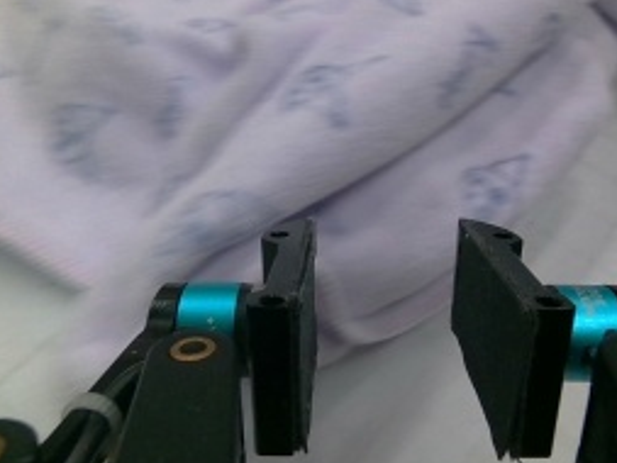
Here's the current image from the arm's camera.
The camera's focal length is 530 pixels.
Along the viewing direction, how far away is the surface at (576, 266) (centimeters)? It's about 17.5 centimeters away.
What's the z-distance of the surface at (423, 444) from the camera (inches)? About 5.8 inches from the camera.
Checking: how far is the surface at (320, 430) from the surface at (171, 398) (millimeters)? I'd say 95 millimeters.
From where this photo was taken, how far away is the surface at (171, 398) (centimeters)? 6.4 centimeters, roughly.
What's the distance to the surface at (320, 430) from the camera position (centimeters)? Its depth is about 14.9 centimeters.
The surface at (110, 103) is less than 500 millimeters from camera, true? yes
